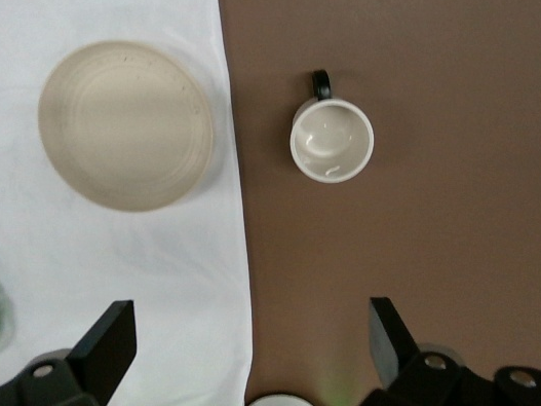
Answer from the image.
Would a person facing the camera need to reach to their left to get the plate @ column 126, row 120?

No

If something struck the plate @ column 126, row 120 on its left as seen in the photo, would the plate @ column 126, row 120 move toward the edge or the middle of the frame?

The middle

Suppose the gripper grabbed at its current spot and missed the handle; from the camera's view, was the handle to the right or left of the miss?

Right

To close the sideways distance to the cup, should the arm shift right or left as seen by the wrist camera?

Right

